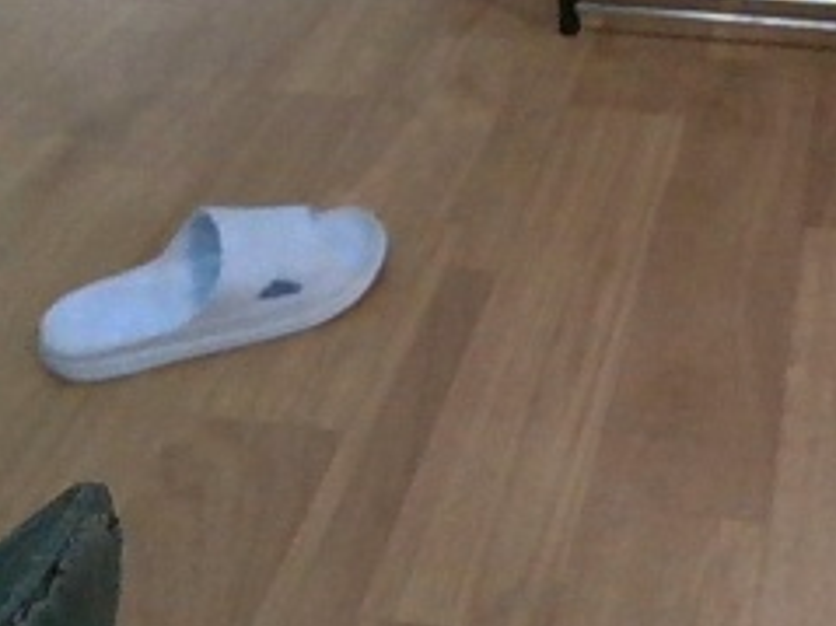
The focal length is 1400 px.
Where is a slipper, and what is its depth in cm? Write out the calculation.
Pixel: (246, 274)
Edges: (44, 320), (387, 237)
Apparent span = √((387 − 44)² + (320 − 237)²) = 353 px
True span ≈ 23.6 cm
Depth = focal length × true span ÷ apparent span = 1400 × 23.6 ÷ 353 = 93.6 cm
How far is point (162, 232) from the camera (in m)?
1.049
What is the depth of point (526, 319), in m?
0.959
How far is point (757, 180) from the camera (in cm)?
110.8
